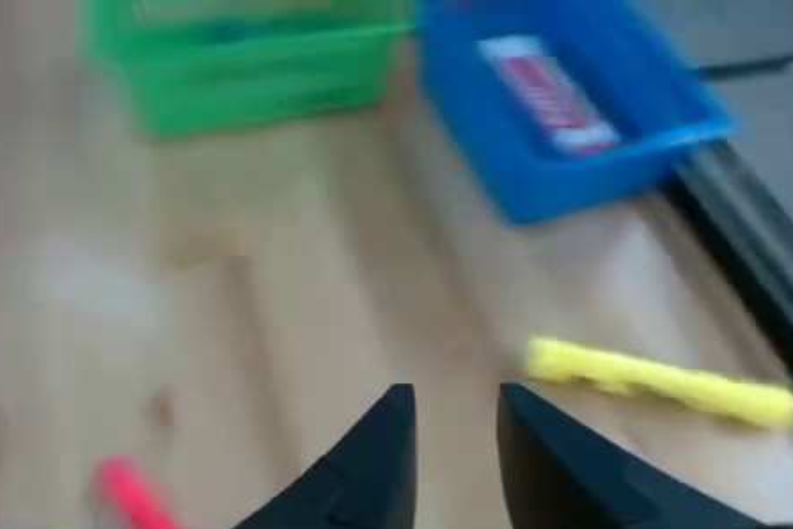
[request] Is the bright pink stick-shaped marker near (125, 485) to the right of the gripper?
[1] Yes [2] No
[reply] [2] No
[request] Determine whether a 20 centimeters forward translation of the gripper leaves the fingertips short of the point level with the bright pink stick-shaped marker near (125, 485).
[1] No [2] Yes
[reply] [1] No
